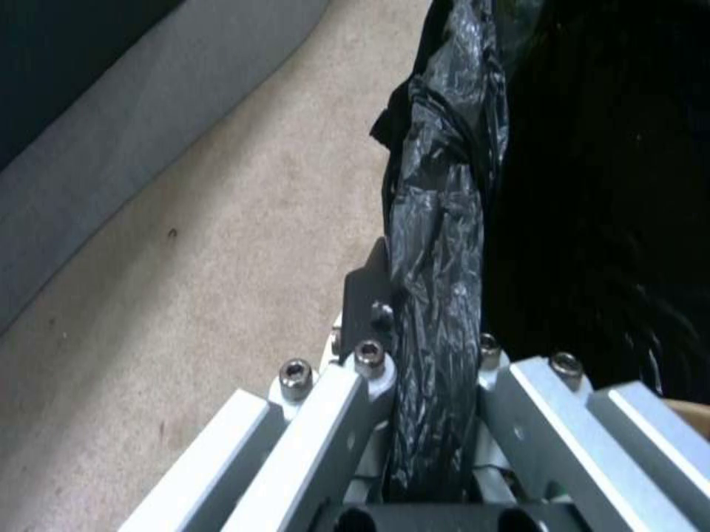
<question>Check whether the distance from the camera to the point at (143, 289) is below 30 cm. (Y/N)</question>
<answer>N.</answer>
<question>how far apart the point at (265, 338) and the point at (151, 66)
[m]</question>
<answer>0.40 m.</answer>
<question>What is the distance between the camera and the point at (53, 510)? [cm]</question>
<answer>40 cm.</answer>
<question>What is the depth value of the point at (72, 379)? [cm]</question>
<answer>48 cm.</answer>
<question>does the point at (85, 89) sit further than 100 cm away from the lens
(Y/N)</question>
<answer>N.</answer>
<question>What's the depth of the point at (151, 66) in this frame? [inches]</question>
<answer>23 in.</answer>
